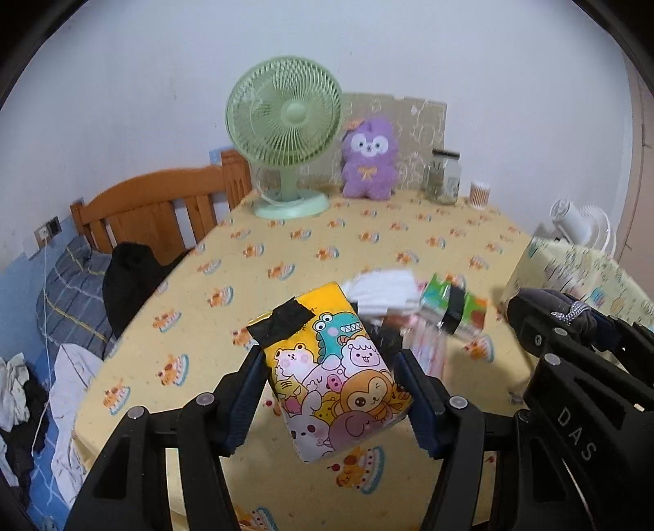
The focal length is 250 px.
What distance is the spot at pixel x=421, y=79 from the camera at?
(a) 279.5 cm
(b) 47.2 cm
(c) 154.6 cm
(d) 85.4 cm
(b) 47.2 cm
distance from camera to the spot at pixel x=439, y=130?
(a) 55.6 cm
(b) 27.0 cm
(a) 55.6 cm
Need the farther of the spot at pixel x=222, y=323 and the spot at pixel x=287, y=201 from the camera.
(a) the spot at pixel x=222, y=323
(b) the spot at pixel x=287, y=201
(b) the spot at pixel x=287, y=201
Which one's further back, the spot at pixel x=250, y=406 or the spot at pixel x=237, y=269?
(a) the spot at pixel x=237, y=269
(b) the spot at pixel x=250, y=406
(a) the spot at pixel x=237, y=269
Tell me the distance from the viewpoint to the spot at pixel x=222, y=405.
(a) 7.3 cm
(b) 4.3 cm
(a) 7.3 cm
